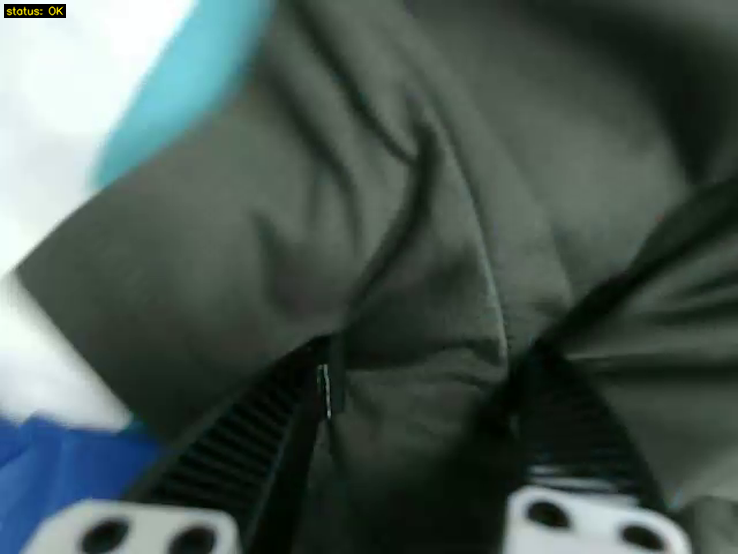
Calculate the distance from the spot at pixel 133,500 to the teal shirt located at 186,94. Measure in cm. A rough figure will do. 8 cm
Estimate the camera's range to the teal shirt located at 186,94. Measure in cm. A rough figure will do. 11 cm
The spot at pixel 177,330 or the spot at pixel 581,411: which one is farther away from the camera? the spot at pixel 177,330
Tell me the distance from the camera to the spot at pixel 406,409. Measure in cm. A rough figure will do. 13 cm
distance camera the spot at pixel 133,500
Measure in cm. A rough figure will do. 8 cm
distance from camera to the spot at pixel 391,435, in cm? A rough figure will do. 13 cm
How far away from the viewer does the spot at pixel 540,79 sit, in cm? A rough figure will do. 10 cm
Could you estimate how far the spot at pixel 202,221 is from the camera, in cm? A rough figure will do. 12 cm
